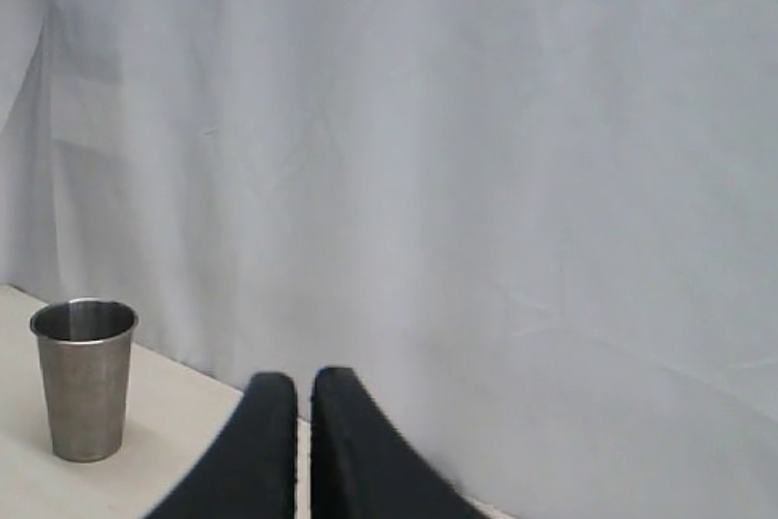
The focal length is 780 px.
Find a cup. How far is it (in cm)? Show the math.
Pixel: (83, 335)
Edge pixels: (67, 459), (87, 299)
Apparent size = √((87 − 67)² + (459 − 299)²) = 161 px
Actual size ≈ 13.9 cm
Distance = focal length × actual size / apparent size = 780 × 13.9 / 161 = 67.3 cm
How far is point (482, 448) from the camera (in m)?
0.67
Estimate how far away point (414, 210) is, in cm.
65.7
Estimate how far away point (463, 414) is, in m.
0.67
